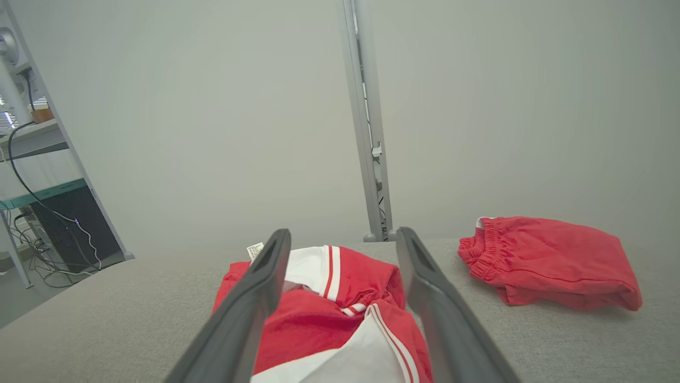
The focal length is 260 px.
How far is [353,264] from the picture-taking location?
26.2 cm

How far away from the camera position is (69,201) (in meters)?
1.313

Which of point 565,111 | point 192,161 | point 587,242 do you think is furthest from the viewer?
point 192,161

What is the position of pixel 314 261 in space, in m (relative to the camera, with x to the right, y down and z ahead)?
(-0.027, 0.050, 0.275)

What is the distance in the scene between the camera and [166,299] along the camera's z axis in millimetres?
394

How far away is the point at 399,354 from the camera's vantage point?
180 mm

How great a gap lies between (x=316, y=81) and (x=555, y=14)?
1.745 ft

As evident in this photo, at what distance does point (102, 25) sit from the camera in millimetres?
691

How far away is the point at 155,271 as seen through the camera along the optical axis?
0.512 meters

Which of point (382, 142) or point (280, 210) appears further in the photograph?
point (280, 210)

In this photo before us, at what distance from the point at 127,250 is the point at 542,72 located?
4.671 feet

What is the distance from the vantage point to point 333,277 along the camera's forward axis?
25.0 centimetres

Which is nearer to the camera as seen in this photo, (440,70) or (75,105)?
(440,70)

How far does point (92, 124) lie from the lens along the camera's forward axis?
816mm

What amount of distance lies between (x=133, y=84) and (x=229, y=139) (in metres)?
0.329

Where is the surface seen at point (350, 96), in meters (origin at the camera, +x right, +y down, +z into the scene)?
(0.028, -0.295, 0.654)

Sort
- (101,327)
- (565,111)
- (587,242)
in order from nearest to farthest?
(587,242)
(101,327)
(565,111)

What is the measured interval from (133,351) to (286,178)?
543 mm

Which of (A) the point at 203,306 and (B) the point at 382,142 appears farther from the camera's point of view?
(B) the point at 382,142

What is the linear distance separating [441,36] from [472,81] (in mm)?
121

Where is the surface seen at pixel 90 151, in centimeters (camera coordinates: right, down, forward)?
(-84.7, -21.2, 85.9)

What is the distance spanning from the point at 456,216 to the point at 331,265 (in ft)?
1.854

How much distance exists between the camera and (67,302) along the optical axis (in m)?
0.458
